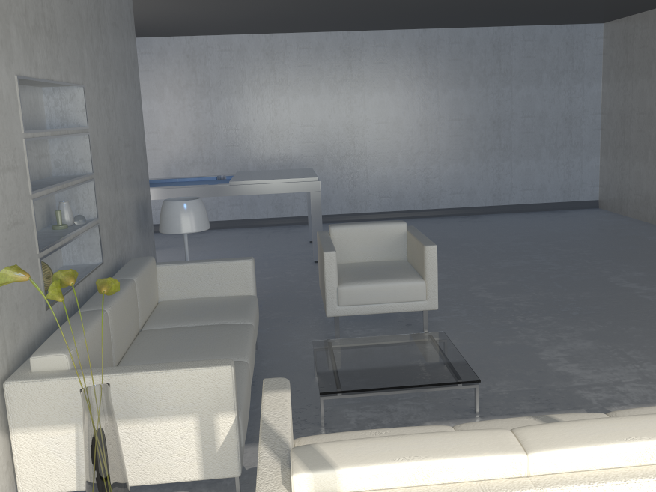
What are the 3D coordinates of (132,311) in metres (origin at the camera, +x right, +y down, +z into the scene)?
(-0.99, 0.34, 3.43)

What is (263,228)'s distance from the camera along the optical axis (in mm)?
8800

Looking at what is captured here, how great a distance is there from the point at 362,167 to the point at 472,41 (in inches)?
86.8

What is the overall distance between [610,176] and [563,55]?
1749mm

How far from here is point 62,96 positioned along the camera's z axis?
3.60m

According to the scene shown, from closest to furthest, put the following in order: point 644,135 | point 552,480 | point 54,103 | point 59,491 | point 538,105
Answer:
point 552,480 → point 59,491 → point 54,103 → point 644,135 → point 538,105

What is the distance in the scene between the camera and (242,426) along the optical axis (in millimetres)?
2555

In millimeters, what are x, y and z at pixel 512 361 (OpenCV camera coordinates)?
(1080, 674, 3870)

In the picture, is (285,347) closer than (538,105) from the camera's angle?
Yes

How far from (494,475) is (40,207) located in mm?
2768

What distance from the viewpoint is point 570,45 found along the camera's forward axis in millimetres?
8765

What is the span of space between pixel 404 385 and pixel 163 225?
2.17m

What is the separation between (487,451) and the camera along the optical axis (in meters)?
1.61

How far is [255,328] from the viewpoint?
12.2 ft

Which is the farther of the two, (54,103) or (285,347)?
(285,347)

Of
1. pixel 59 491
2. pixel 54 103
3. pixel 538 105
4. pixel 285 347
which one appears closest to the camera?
pixel 59 491

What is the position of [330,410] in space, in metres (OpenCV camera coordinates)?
(0.01, 0.83, 3.36)

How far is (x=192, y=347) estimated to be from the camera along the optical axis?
3.26 meters

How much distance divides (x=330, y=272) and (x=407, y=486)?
9.01 ft

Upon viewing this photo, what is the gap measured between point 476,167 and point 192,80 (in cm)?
394

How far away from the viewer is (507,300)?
5070mm

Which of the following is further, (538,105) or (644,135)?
(538,105)

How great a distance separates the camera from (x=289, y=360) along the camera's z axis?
13.3ft
